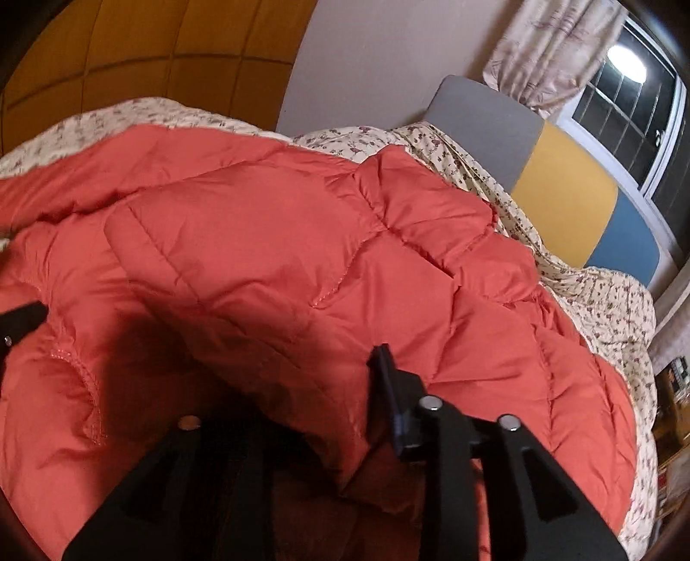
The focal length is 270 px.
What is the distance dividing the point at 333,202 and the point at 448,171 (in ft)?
2.473

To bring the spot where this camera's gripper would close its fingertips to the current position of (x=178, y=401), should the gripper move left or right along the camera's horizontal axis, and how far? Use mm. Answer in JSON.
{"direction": "left", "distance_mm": 62}

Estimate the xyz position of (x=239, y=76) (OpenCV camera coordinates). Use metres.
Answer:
(-0.540, -1.101, 0.957)

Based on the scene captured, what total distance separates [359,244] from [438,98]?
899mm

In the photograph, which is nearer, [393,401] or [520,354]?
[393,401]

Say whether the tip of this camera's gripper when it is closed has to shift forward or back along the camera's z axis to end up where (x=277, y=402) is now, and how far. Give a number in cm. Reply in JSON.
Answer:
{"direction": "back", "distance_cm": 4.7}

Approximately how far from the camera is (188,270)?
10.6 cm

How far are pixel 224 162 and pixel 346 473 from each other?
0.201m

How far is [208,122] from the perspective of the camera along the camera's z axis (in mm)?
323

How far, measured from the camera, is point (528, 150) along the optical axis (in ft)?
2.057

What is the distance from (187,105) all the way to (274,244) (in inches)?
51.58

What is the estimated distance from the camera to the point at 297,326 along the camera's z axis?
108 mm

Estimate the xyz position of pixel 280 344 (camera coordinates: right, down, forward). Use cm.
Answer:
(-2.5, 2.1, 10.1)

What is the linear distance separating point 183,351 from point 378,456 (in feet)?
0.282

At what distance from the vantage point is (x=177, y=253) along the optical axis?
0.353ft

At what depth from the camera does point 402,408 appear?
0.079m

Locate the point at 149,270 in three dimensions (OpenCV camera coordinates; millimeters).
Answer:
(-90, -9, 99)

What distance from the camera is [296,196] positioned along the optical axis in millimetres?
152

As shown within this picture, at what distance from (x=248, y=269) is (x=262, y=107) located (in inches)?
64.01

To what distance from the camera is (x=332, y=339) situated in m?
0.109

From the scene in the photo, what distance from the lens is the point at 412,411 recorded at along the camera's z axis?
7.8 cm

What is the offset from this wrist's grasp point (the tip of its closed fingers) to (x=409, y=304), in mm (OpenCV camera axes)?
(33, -29, 6)

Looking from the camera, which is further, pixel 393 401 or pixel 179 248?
pixel 179 248

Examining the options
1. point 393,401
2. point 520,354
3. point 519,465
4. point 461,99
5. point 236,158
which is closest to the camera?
point 519,465

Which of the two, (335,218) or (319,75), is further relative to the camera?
(319,75)

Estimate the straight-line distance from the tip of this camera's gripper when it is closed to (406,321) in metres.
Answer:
0.036

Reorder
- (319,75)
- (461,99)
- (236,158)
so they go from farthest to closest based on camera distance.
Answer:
(319,75) → (461,99) → (236,158)
